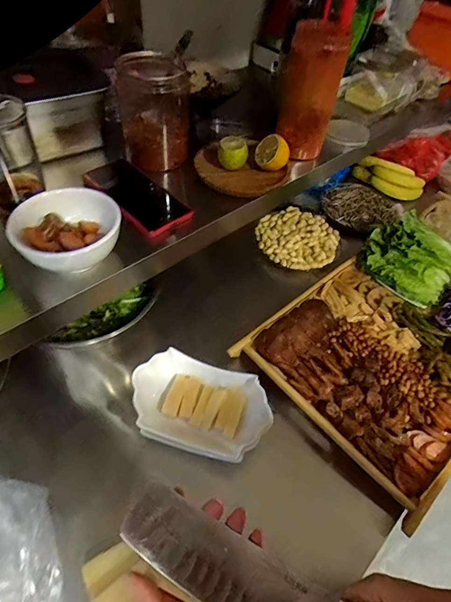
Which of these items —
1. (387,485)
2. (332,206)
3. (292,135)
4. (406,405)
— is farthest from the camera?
(332,206)

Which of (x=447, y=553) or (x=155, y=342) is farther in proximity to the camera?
(x=447, y=553)

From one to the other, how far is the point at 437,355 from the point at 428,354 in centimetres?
1.3

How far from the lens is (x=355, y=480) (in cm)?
53.5

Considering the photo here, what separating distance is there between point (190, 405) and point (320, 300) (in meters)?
0.297

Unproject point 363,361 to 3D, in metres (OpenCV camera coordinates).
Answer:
(0.222, 0.096, 0.590)

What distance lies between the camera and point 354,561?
62.6 cm

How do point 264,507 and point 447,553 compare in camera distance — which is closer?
point 264,507

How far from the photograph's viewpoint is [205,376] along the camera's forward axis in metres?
0.538

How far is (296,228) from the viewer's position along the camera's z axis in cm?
77.2

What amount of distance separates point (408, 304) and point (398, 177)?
0.389 m

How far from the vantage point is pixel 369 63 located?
708mm

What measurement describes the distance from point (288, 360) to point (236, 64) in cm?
71.8

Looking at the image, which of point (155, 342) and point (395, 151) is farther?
point (395, 151)

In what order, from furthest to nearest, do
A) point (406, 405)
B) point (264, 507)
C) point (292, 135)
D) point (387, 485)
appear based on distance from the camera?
point (264, 507) > point (292, 135) > point (406, 405) > point (387, 485)

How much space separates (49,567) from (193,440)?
7.79 inches

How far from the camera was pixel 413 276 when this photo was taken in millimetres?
664

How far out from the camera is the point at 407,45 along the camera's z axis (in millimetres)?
778

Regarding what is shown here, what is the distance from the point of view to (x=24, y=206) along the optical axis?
397 mm

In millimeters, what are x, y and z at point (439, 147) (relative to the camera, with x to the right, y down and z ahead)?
(525, -376, 905)

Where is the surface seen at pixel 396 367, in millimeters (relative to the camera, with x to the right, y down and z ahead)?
(267, 104, 577)

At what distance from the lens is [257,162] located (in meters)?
0.547

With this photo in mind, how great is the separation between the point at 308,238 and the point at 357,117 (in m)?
0.264
